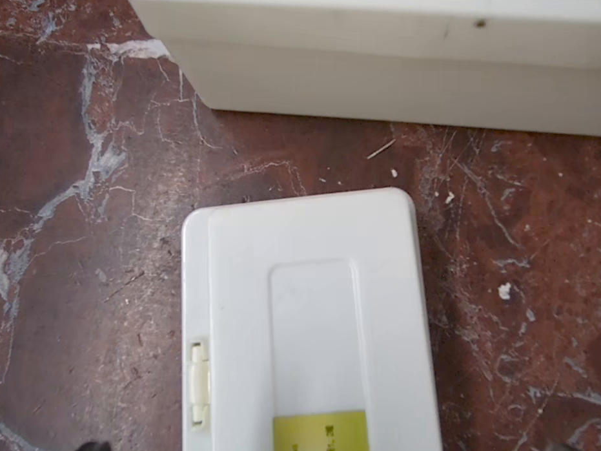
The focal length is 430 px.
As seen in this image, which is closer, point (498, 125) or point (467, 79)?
point (467, 79)

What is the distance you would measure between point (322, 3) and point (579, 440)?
171 millimetres

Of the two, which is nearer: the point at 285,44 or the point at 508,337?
the point at 285,44

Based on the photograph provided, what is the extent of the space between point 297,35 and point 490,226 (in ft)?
0.355

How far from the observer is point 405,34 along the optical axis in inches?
5.13

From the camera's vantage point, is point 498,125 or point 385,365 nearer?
point 385,365

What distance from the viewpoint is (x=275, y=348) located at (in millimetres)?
147

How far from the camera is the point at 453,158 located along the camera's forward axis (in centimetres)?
18.9

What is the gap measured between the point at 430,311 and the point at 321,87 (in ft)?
0.311

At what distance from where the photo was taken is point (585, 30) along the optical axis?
11.7 cm

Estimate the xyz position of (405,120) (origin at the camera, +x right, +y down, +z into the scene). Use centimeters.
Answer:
(4.7, -4.3, 18.8)

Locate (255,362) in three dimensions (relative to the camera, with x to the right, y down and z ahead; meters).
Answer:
(-0.015, 0.042, 0.147)

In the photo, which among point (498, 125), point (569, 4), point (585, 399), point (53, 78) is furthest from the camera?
point (53, 78)

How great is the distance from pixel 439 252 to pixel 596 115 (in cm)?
7.9

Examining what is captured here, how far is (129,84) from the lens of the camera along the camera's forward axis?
0.215 meters

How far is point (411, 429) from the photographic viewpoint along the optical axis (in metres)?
0.137

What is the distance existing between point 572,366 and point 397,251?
86 millimetres

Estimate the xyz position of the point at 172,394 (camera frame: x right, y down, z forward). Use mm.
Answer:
(-51, 63, 180)

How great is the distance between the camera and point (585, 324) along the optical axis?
0.551 ft

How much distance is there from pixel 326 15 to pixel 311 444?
124mm

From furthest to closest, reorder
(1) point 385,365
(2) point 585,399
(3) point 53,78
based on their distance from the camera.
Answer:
(3) point 53,78, (2) point 585,399, (1) point 385,365

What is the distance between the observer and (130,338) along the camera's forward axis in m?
0.187

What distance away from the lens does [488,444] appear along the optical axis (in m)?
0.163
